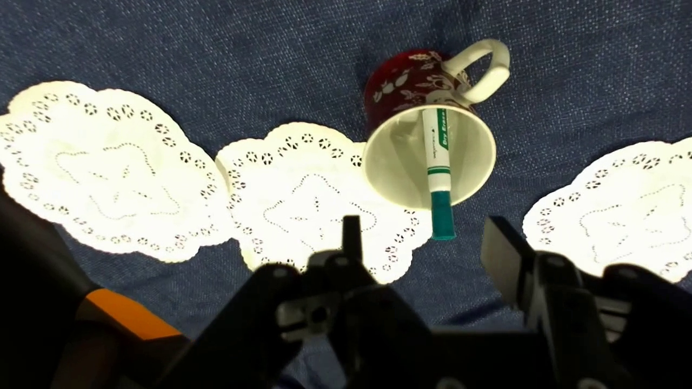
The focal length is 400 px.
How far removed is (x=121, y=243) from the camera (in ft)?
1.596

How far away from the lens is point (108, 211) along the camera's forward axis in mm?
450

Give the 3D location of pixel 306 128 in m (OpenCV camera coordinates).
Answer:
(-0.039, -0.061, 0.364)

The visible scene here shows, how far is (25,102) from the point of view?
0.355 metres

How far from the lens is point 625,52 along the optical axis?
30.9cm

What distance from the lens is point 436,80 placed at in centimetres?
27.5

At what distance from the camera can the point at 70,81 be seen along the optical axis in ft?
1.126

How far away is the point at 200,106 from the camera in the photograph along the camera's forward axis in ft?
1.170

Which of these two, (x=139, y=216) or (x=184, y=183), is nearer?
(x=184, y=183)

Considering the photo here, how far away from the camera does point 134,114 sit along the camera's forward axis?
363mm

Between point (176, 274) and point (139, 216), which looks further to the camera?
point (176, 274)

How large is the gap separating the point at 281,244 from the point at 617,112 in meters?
0.362

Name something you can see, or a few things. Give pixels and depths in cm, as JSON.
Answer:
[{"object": "marker", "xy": [438, 156], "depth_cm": 29.6}, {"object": "cup", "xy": [403, 142], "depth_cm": 33.6}, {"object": "handle", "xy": [501, 67], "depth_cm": 23.3}]

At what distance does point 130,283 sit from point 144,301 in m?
0.048

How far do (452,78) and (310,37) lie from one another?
114 millimetres

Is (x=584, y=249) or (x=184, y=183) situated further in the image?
(x=584, y=249)

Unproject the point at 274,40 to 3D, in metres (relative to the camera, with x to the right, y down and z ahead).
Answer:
(-0.059, -0.123, 0.313)

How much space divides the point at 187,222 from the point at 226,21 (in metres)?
0.242
